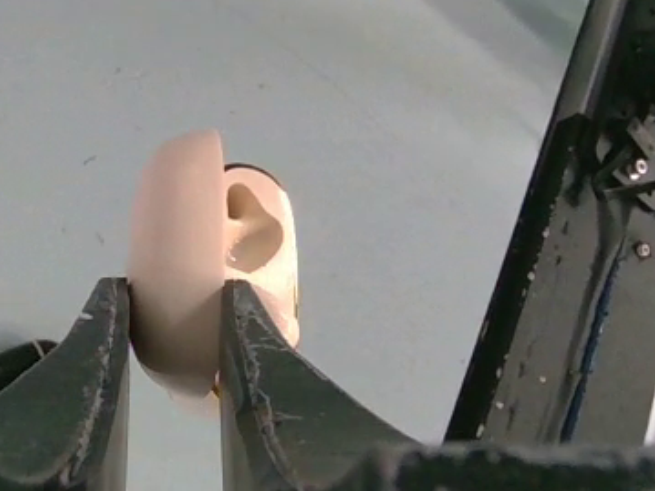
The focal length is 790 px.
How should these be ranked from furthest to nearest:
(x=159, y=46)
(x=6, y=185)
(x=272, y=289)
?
(x=159, y=46)
(x=6, y=185)
(x=272, y=289)

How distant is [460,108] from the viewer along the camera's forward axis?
1.656 feet

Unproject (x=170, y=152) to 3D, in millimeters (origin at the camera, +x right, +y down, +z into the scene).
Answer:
(-31, -18, 148)

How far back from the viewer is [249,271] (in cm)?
15.9

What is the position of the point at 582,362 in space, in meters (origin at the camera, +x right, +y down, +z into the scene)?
(0.152, 0.070, 0.517)

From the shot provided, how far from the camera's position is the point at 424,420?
17.57 inches

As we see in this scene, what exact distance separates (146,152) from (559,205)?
0.923 feet

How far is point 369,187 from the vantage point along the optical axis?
0.452m

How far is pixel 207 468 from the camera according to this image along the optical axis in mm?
366

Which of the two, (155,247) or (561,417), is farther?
(561,417)

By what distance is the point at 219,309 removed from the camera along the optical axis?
0.454 feet

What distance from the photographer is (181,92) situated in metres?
0.392

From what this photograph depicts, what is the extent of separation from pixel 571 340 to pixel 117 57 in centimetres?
32.4

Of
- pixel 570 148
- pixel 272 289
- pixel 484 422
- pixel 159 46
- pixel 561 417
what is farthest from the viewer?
pixel 570 148

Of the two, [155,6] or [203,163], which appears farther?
[155,6]

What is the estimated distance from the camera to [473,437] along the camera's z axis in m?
0.463

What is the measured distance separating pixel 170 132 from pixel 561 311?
0.273 metres

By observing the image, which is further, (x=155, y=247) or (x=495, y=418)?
(x=495, y=418)

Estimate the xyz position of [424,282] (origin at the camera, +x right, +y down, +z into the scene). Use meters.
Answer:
(0.052, 0.020, 0.462)

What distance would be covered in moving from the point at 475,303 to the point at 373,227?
8.1cm

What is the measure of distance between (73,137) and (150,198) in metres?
0.231

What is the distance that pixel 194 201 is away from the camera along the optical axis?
142 mm

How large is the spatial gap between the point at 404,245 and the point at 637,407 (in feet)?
0.641
